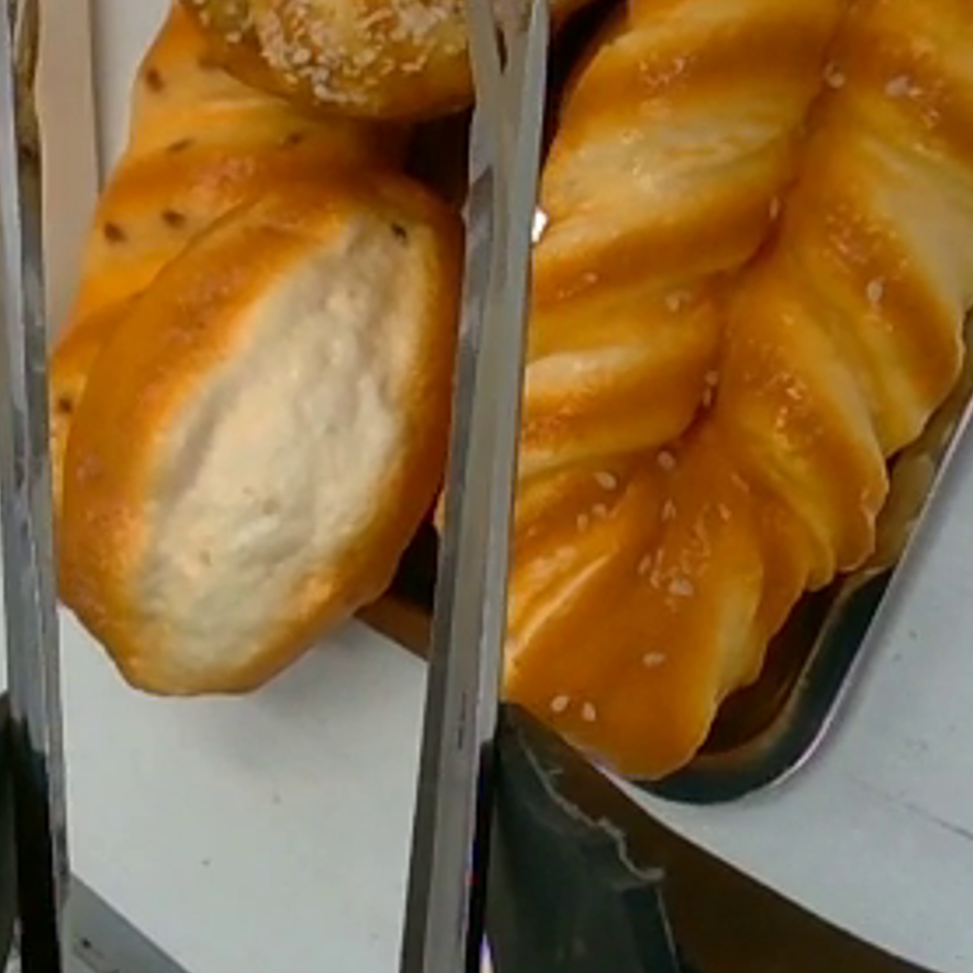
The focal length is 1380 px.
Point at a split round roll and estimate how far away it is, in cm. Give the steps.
Pixel: (253, 460)
Edges: (234, 689), (280, 180)
Size in pixels = √((280 − 234)² + (689 − 180)²) = 511 px
Real size ≈ 13.1 cm
Distance = focal length × real size / size in pixels = 1380 × 13.1 / 511 = 35.4 cm
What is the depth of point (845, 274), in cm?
28.0
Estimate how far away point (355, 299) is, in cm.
33.6
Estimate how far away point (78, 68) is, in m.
0.487
